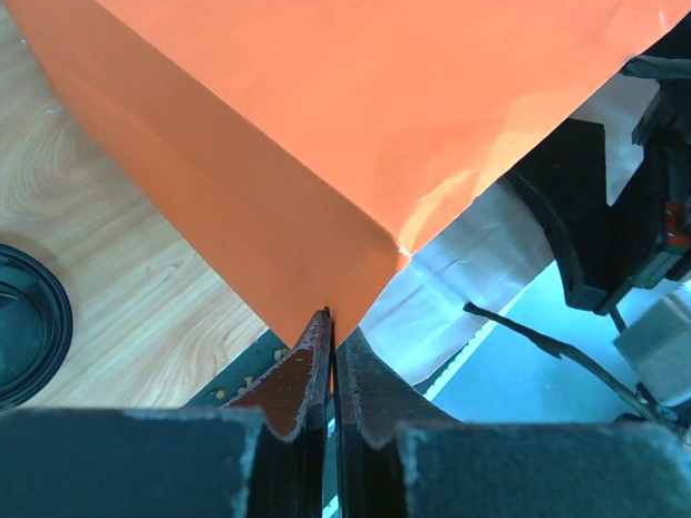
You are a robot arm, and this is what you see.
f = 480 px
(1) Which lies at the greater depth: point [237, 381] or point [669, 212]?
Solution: point [237, 381]
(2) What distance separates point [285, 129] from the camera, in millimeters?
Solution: 109 mm
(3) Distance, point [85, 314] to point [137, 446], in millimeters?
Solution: 305 mm
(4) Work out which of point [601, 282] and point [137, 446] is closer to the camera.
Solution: point [137, 446]
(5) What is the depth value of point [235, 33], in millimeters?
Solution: 119 mm
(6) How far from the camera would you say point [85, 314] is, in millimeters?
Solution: 297 mm
